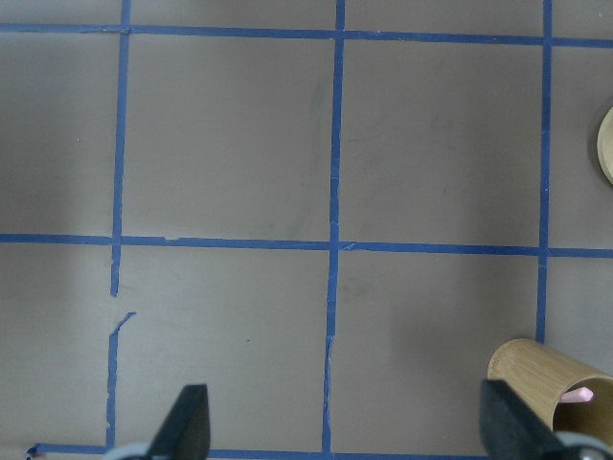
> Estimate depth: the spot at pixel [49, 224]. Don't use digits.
Fifty centimetres
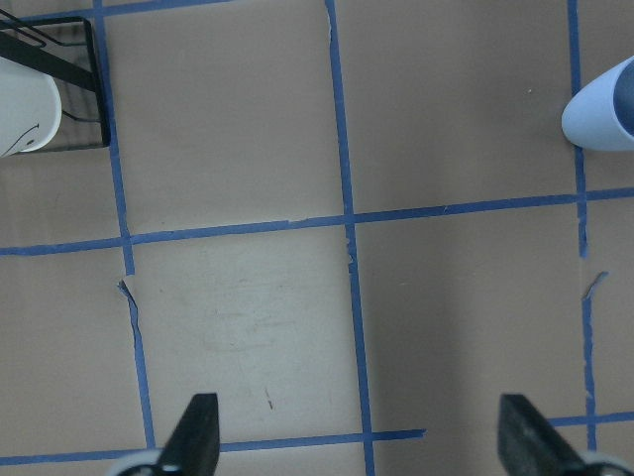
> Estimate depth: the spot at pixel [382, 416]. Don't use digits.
Fifty centimetres
